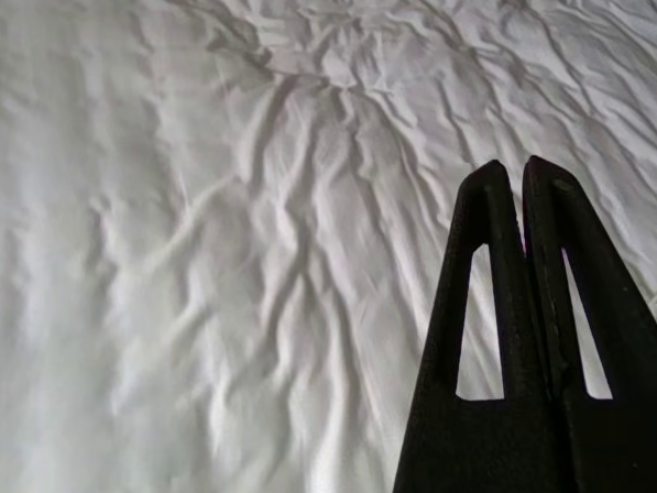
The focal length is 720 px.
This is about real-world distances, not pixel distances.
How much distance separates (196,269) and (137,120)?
184 millimetres

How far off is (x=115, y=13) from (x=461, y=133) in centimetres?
40.2

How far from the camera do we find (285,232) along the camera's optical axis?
0.681 meters

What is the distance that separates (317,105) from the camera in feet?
2.553

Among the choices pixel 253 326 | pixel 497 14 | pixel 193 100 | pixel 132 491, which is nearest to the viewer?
pixel 132 491

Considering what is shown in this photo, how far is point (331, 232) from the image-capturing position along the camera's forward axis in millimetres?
686

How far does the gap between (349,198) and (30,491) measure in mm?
357

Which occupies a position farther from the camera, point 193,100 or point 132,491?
point 193,100

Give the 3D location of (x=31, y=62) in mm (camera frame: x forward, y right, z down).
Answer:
(760, -292, -186)

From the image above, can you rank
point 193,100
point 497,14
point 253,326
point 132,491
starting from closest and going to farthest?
point 132,491 → point 253,326 → point 193,100 → point 497,14

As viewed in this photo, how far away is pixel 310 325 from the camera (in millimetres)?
630

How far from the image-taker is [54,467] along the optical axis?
548 mm

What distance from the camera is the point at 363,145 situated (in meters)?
0.750

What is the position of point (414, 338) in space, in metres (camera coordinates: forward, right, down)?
(0.634, 0.078, 0.082)

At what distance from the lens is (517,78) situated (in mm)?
829

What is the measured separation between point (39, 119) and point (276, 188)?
23.2cm

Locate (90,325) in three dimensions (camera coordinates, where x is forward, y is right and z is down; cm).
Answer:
(61.2, -18.7, 6.2)

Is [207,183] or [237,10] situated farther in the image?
[237,10]

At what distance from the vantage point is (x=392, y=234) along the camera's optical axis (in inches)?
27.26

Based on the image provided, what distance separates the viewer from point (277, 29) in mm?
841

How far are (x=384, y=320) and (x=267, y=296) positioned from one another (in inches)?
4.12

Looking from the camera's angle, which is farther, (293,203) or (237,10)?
(237,10)

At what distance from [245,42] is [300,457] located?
476mm
